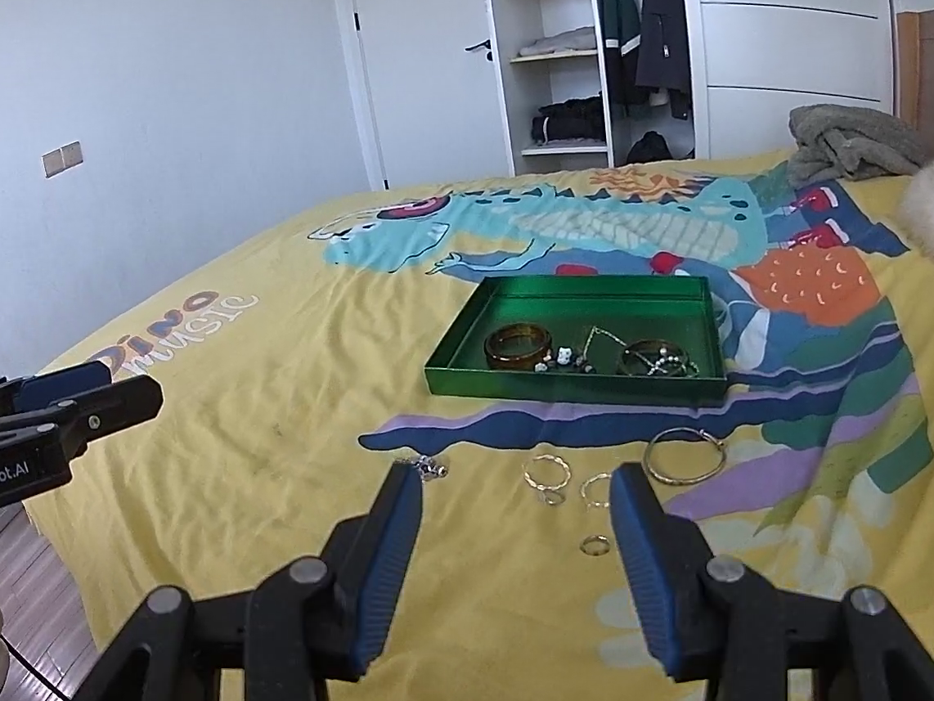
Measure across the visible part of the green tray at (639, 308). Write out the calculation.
Actual size ~ 31.7 cm
Edge pixels: (442, 337), (718, 341)
Size in the image = sqrt((718 - 442)**2 + (341 - 337)**2) = 276 px
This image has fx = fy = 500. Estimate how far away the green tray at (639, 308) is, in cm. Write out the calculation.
Distance = focal length * actual size / size in the image = 500 * 31.7 / 276 = 57.4 cm
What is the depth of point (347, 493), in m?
0.42
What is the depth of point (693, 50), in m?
1.41
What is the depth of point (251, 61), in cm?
187.4
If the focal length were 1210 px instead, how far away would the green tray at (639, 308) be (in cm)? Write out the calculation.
Distance = focal length * actual size / size in the image = 1210 * 31.7 / 276 = 139.0 cm
